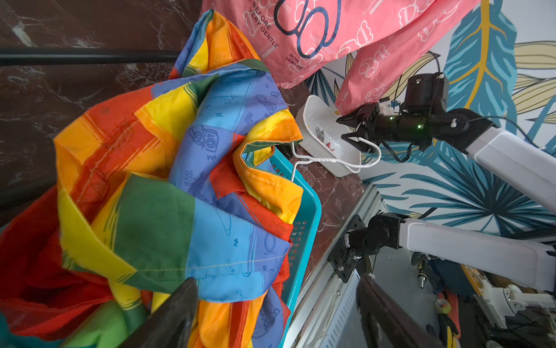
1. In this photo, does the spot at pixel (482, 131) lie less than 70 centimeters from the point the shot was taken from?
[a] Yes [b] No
a
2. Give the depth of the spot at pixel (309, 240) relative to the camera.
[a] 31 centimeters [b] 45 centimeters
a
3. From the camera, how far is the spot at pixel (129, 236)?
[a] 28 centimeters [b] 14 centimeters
b
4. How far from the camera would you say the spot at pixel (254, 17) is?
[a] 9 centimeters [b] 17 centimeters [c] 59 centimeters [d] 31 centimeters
d
